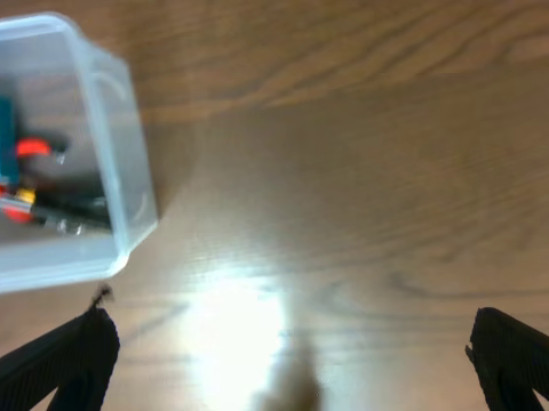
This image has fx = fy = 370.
est. distance the surface at (488, 128) to the surface at (136, 336) (centimetres) = 41
the surface at (36, 58) depth from viewpoint (centimetres) = 34
real distance the surface at (36, 58) to the surface at (507, 363) (centimetres) = 40
the surface at (53, 128) range from camera (centimetres) = 36
